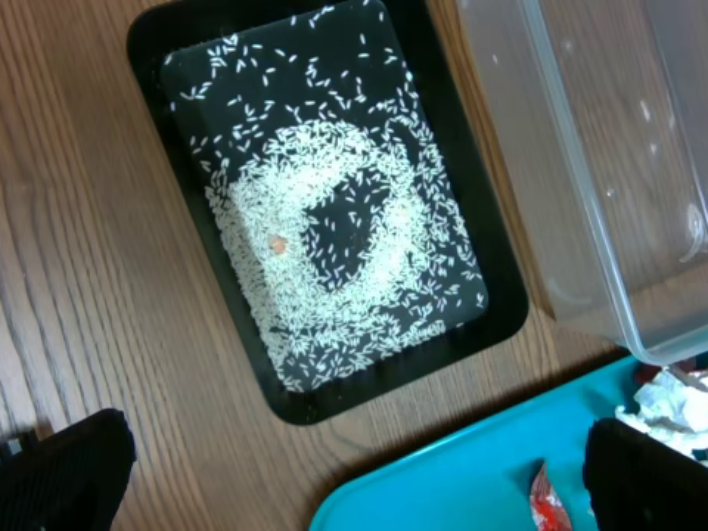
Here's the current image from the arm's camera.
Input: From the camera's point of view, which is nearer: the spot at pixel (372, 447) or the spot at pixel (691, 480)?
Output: spot at pixel (691, 480)
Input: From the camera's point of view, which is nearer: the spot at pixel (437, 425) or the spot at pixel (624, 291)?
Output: spot at pixel (624, 291)
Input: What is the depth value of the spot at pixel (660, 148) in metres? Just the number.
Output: 0.388
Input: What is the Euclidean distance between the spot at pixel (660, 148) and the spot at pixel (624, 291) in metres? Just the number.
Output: 0.188
